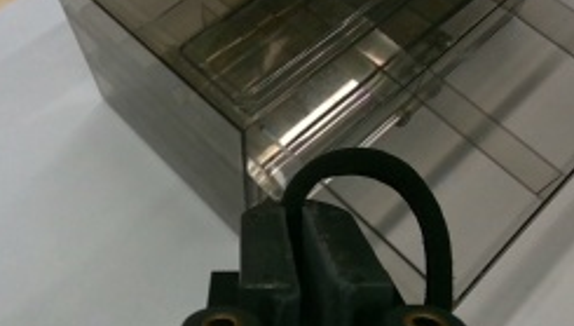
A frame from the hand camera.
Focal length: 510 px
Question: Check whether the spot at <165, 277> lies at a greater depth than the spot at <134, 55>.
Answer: yes

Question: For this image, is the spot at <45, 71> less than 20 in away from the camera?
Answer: yes

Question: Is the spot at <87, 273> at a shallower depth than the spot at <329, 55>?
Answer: no

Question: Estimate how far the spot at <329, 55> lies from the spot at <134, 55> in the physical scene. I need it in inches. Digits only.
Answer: 3.1

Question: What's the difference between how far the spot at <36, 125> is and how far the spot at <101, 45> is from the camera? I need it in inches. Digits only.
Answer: 2.3

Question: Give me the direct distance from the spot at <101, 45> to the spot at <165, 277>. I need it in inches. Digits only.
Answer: 4.6

